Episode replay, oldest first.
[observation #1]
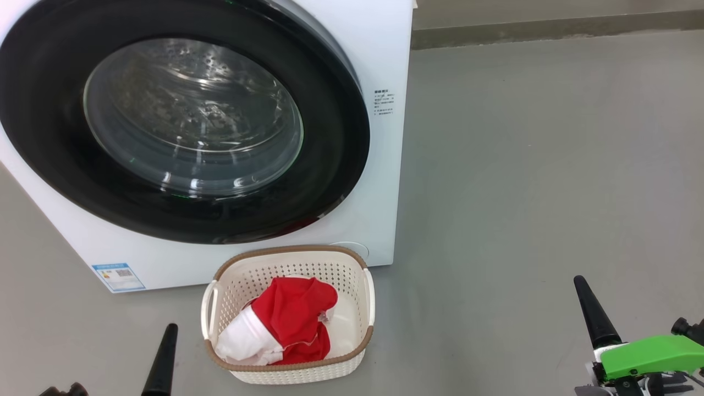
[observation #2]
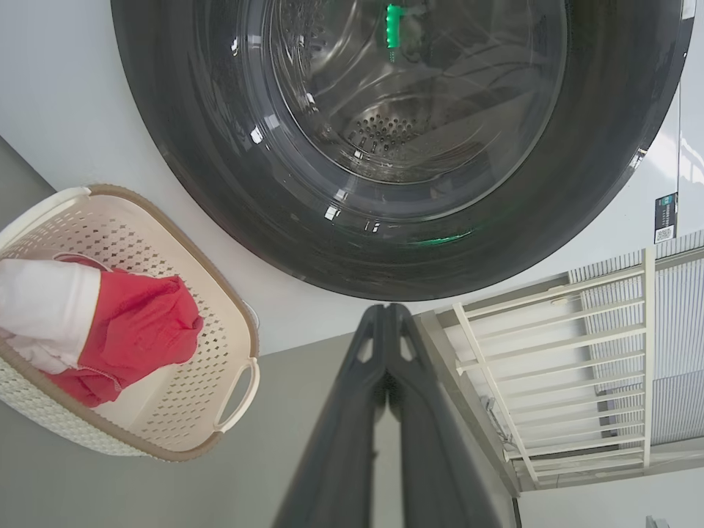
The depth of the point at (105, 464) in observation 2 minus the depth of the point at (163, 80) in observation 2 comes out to 102 millimeters.
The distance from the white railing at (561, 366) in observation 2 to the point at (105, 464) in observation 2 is 1689 millimeters.
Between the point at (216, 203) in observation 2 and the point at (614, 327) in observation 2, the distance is 1613 millimeters.
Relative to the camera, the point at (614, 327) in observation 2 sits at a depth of 1374 millimeters.
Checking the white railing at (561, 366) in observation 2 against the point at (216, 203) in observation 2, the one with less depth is the point at (216, 203) in observation 2.
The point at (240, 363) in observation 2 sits 487 millimeters from the camera.
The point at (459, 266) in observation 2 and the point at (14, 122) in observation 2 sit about 512 millimeters from each other.
